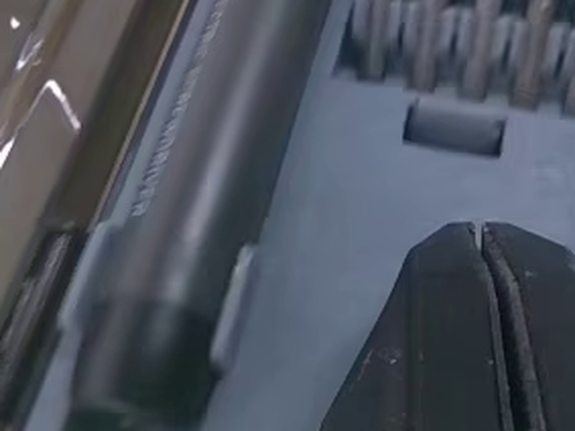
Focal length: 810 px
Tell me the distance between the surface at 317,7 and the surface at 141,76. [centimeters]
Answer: 3.3
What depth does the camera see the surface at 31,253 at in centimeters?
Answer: 12.4
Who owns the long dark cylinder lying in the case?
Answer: Can't tell from the photo.
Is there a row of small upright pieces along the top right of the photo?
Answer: Yes, several slim pieces are lined up there.
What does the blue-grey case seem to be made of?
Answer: It seems to be made of molded plastic.
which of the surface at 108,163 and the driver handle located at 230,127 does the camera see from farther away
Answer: surface at 108,163
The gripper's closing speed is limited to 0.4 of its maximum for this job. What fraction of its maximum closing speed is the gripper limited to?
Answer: 0.4 of its maximum
